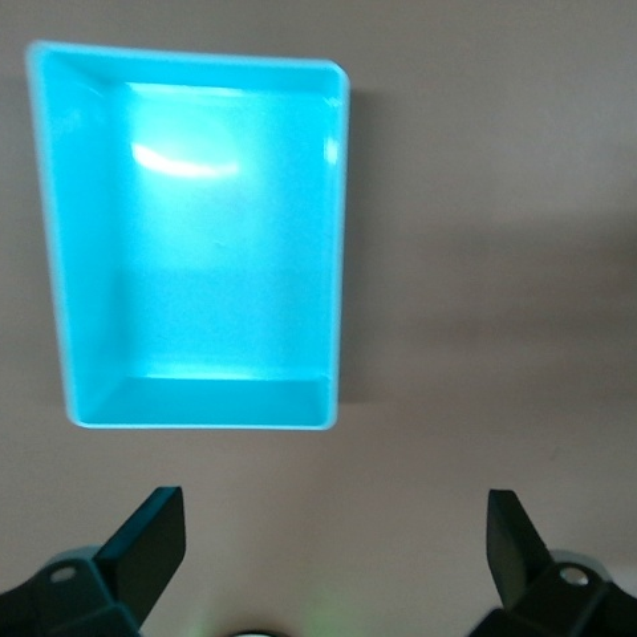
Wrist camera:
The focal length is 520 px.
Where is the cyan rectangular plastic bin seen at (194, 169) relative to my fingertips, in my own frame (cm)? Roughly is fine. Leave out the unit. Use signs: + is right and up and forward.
-16, +19, +37
